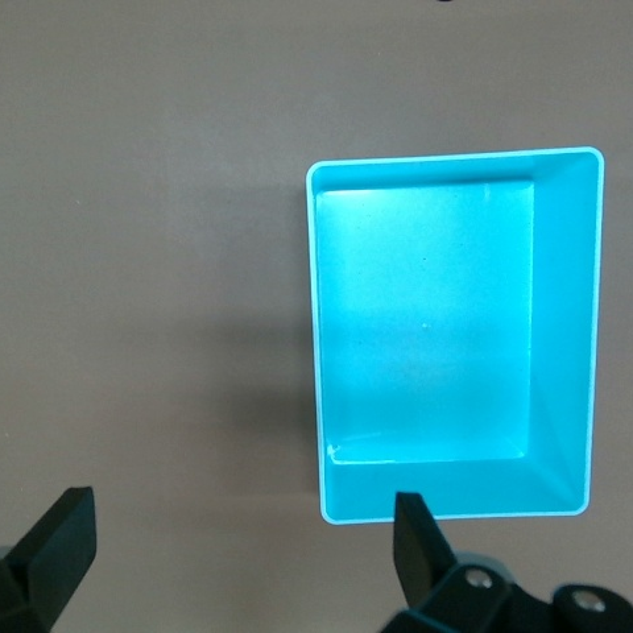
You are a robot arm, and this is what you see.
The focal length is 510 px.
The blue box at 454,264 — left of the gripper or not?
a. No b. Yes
a
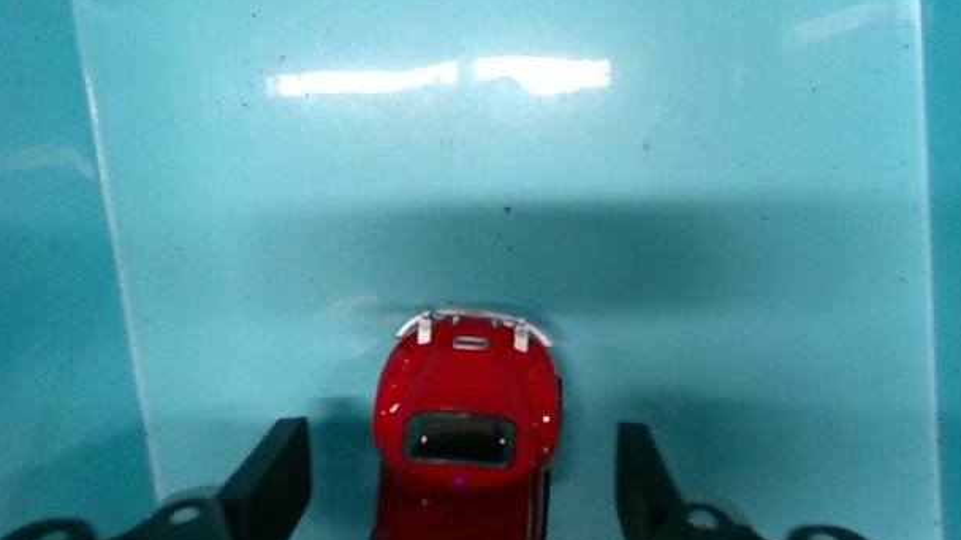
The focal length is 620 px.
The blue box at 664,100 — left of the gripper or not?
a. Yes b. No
b
